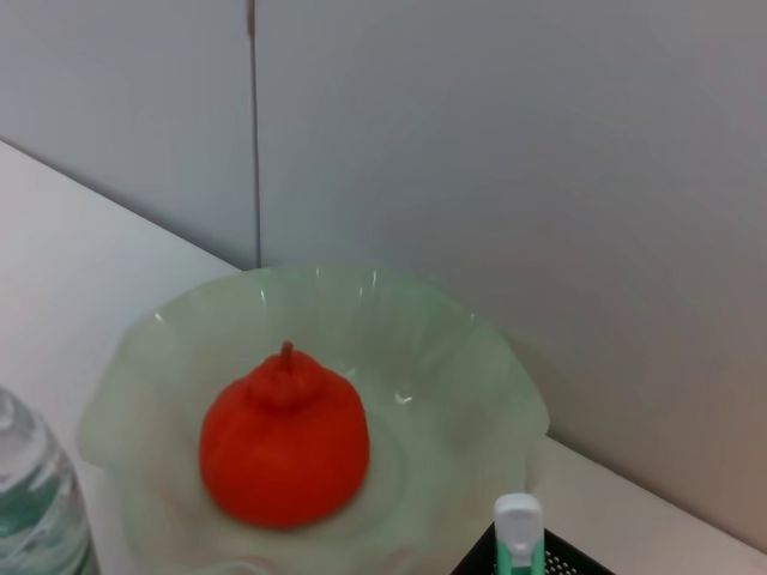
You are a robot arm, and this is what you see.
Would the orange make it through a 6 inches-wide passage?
Yep.
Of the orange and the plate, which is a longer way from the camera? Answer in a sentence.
The farther one is the plate.
